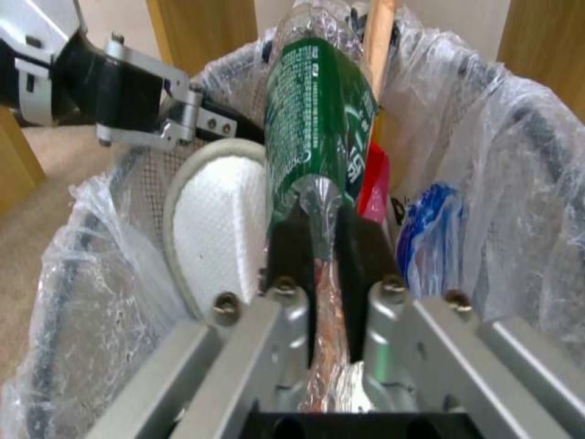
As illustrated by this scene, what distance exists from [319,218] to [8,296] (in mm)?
776

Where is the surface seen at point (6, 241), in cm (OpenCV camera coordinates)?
(-70.3, 4.3, 71.4)

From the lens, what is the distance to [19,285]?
24.40 inches

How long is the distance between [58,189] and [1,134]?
15.7 cm

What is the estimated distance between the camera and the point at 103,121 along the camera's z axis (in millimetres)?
178

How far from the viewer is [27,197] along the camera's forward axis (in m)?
0.823

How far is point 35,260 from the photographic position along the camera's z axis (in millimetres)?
662

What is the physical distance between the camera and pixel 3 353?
1.708 feet

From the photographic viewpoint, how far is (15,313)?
57.4 centimetres

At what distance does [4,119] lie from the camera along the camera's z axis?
0.780 meters

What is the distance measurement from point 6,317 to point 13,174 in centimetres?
39.4

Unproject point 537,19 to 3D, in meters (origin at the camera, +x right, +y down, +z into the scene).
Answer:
(0.440, -0.270, 0.533)

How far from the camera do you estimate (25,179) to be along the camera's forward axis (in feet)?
2.729

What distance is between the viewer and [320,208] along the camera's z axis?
13.2 centimetres

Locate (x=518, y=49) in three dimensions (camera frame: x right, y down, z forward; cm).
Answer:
(44.9, -25.4, 59.0)
